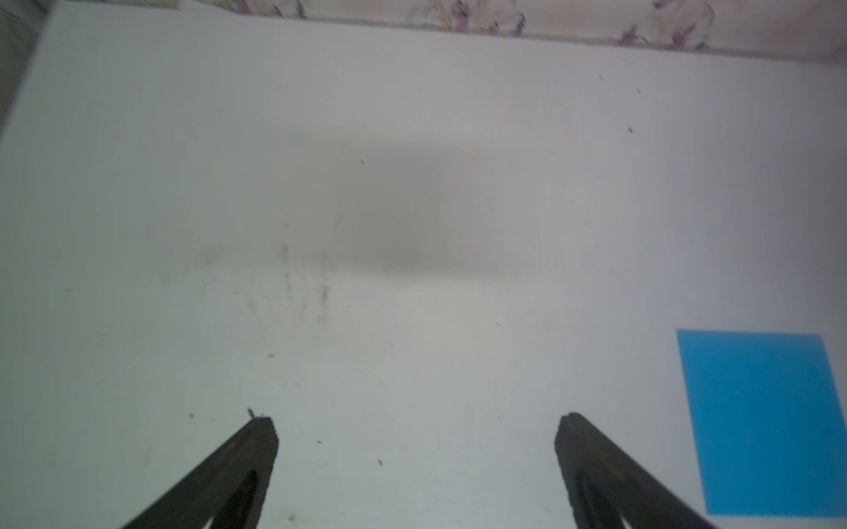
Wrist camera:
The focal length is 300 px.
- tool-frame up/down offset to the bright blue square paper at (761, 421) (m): down 0.114
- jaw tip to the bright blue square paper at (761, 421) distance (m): 0.295
